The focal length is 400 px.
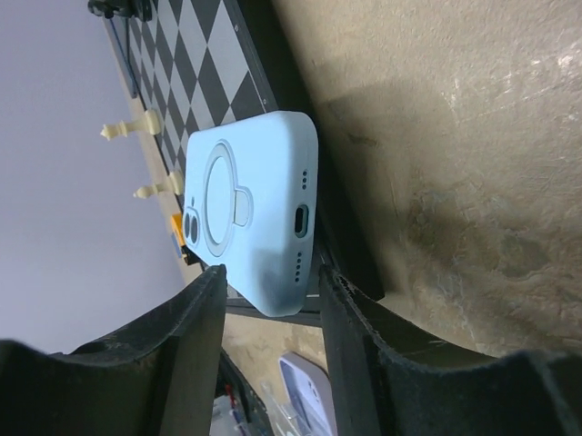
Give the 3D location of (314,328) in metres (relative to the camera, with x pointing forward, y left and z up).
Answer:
(0.259, -0.015, -0.073)

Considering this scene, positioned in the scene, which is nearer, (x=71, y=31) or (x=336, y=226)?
(x=336, y=226)

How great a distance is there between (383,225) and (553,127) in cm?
7.5

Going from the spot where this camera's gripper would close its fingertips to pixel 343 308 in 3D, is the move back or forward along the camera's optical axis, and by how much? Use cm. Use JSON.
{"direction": "back", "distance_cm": 4.9}

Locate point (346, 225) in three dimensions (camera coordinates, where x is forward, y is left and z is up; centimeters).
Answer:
(16.5, -2.3, -0.3)

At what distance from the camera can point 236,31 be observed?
0.569ft

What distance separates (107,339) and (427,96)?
10.9cm

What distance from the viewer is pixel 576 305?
0.331 ft

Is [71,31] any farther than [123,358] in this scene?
Yes

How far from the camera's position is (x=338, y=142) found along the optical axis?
0.556 ft

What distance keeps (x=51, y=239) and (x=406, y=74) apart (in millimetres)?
829

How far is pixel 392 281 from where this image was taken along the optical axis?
0.17 metres

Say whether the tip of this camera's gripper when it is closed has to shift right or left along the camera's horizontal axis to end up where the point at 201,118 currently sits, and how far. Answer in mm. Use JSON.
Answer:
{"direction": "left", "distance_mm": 51}

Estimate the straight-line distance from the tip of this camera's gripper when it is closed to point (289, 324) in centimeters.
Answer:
16.2

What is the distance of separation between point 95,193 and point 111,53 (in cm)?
27.8

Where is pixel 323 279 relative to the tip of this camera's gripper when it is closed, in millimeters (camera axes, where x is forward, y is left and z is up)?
(-17, -19, 8)

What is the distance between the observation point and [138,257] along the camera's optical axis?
0.84m

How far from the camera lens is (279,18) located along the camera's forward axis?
0.17 metres

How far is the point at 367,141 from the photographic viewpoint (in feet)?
0.50

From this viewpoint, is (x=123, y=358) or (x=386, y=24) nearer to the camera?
(x=123, y=358)

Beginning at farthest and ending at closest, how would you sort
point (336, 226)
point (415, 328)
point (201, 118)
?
point (201, 118) → point (336, 226) → point (415, 328)

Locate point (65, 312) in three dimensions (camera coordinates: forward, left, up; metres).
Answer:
(0.799, 0.472, -0.199)

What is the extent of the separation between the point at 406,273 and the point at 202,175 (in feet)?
0.41

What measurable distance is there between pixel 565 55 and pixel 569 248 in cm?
4.5

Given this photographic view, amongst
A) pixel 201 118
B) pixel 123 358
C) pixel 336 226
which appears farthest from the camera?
pixel 201 118

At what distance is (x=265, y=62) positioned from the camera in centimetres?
16.4

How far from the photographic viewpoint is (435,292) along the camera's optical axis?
0.14 metres
